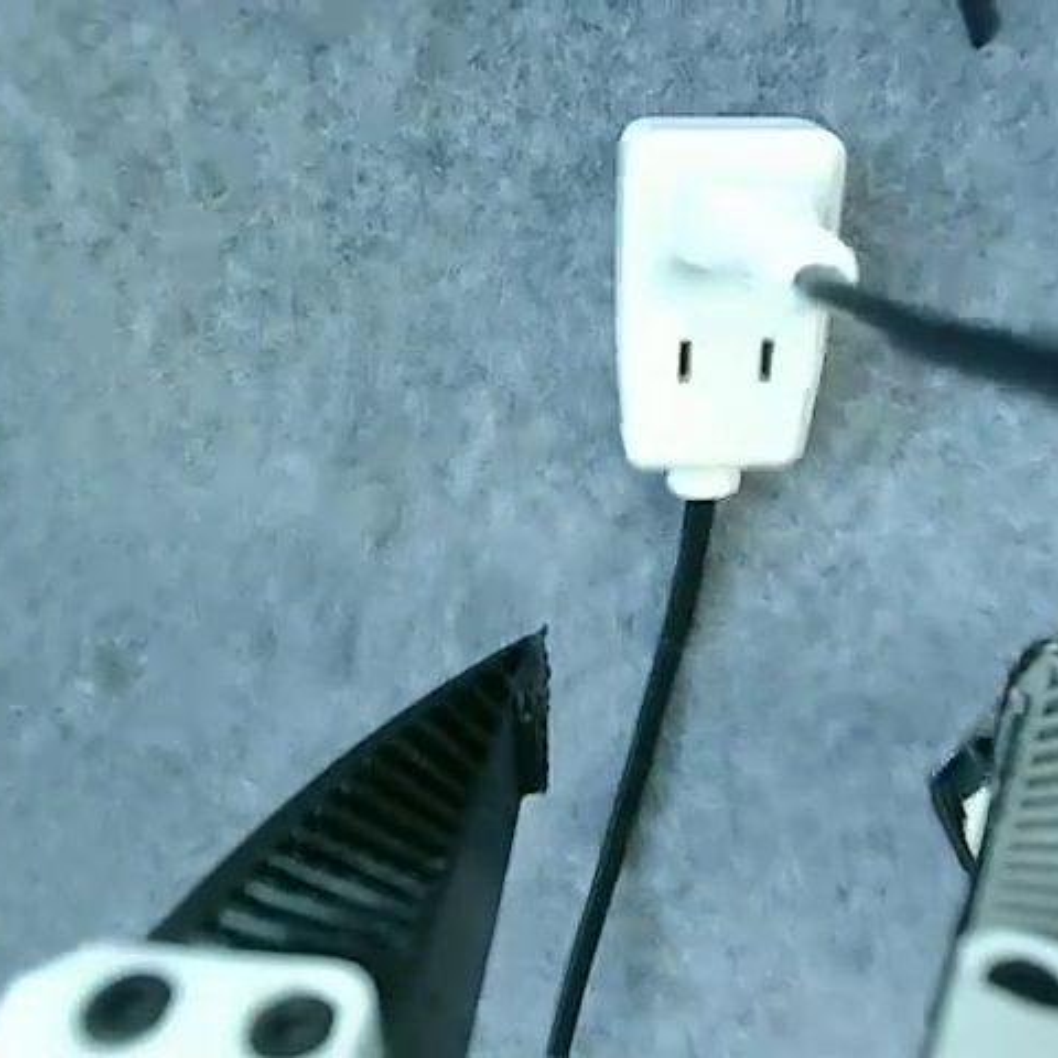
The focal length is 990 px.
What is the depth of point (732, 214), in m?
0.139
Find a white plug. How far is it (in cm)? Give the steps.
Location: (726, 199)
Endpoints: (737, 120), (737, 486)
Size in pixels = 486 - 120 = 366 px
Physical size: about 5.7 cm
Distance from the camera = focal length * physical size / size in pixels = 990 * 5.7 / 366 = 15.4 cm
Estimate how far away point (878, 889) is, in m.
0.215
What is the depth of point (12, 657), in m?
0.210
